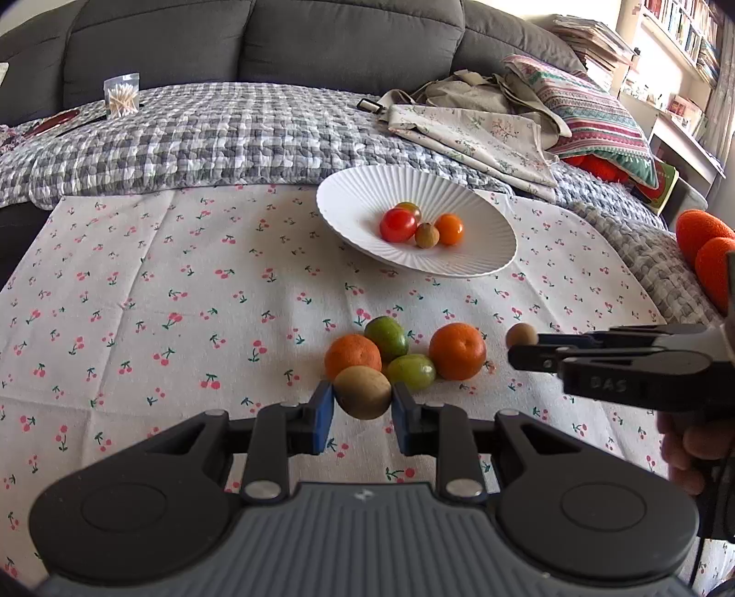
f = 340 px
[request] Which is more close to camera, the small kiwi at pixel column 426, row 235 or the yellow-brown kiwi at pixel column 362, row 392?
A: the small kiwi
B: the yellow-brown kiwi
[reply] B
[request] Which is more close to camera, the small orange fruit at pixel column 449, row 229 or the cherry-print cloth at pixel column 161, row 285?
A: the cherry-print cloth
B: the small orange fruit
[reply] A
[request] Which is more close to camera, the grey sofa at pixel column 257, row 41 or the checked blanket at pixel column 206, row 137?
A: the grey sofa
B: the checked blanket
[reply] B
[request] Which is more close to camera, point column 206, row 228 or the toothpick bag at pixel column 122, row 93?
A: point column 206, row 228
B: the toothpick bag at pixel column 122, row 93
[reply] A
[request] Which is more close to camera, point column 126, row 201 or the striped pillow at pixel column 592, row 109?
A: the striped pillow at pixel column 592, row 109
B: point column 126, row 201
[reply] B
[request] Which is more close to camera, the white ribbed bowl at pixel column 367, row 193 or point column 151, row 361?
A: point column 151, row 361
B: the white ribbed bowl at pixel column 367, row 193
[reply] A
